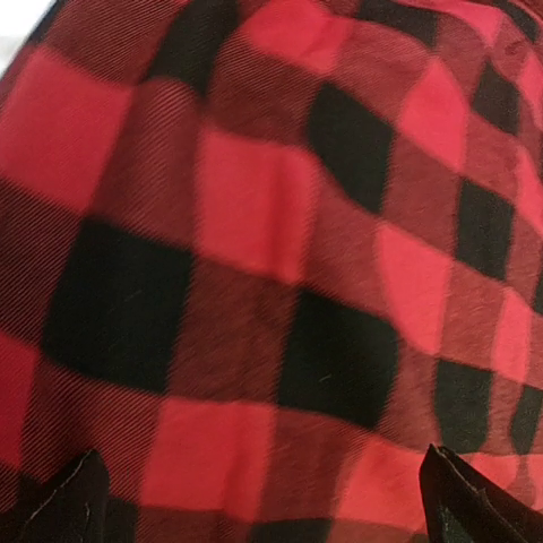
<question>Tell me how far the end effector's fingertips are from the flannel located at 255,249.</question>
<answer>approx. 6.6 cm</answer>
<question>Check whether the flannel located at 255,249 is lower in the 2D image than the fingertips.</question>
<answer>no</answer>
